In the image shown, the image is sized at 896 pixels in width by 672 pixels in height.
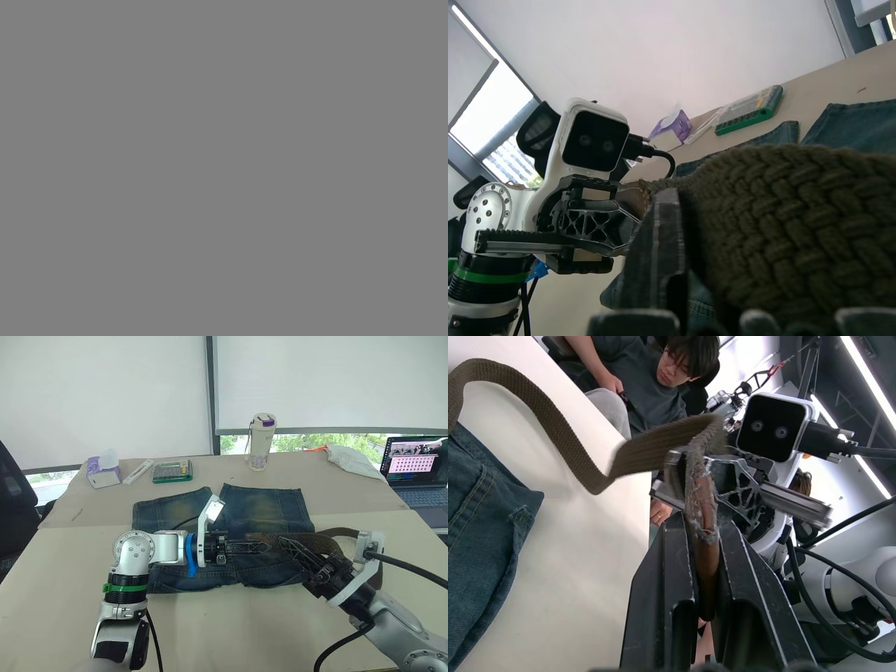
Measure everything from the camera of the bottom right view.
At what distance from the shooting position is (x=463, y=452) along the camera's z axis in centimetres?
23.7

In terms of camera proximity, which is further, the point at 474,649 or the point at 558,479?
the point at 558,479

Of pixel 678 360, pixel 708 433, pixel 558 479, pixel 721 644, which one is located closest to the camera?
pixel 721 644

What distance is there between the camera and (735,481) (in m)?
0.140

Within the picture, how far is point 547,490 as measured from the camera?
0.293 metres

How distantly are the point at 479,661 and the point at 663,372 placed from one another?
3.876 ft

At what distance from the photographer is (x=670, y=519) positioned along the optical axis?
3.24 inches

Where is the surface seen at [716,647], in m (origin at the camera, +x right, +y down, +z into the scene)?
(0.011, 0.036, 0.067)

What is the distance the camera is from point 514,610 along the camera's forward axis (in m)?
0.192

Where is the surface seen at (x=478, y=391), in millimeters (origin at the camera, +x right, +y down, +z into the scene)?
(-205, -116, 289)

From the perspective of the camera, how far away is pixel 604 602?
0.871 ft

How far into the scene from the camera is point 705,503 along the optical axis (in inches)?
2.77

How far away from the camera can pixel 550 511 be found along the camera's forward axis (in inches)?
11.05

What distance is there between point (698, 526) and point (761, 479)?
0.371ft

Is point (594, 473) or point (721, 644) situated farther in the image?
point (594, 473)

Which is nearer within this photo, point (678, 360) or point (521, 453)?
point (521, 453)

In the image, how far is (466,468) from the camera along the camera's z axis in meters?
0.210

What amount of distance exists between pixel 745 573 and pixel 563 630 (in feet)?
0.650

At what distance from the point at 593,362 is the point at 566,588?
106.4 centimetres

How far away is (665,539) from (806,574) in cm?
28.3

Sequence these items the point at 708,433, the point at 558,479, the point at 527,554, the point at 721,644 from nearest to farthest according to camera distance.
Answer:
the point at 721,644
the point at 708,433
the point at 527,554
the point at 558,479

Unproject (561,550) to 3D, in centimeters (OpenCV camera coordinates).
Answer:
(-10.4, 4.5, 26.0)

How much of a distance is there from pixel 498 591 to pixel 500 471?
120 millimetres
